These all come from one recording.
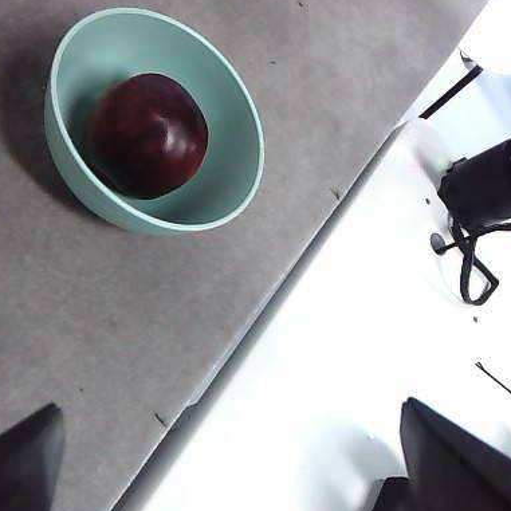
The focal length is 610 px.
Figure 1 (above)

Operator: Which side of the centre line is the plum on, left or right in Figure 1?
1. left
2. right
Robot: 1. left
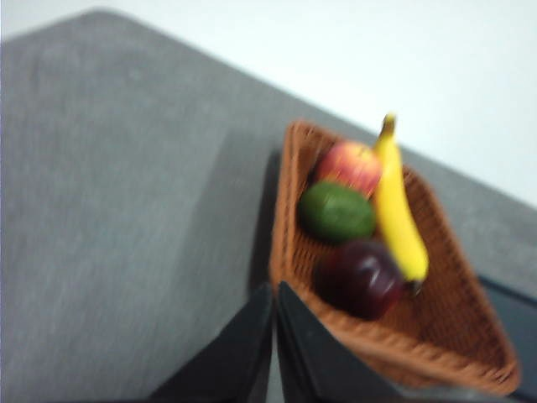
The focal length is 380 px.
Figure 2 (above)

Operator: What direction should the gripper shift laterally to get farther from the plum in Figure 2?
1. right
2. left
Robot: 2. left
